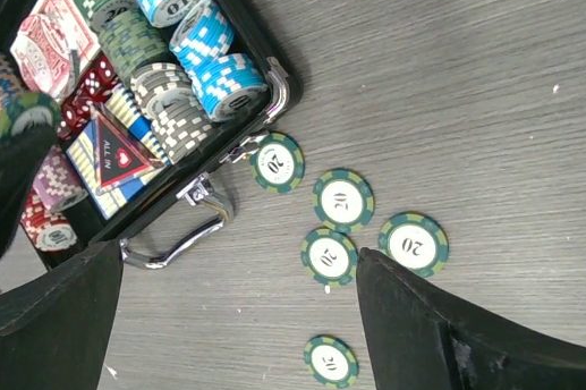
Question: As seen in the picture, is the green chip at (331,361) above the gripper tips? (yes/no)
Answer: No.

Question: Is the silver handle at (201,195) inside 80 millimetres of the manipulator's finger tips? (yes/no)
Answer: No.

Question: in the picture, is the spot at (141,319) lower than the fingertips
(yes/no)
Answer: Yes.

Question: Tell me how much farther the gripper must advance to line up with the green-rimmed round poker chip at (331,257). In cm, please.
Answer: 9.1 centimetres.

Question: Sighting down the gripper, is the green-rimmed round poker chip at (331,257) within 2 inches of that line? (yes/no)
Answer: No.

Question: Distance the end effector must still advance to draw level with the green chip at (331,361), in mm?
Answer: 49 millimetres.

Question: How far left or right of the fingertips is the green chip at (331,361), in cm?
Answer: Right by 6.2 centimetres.

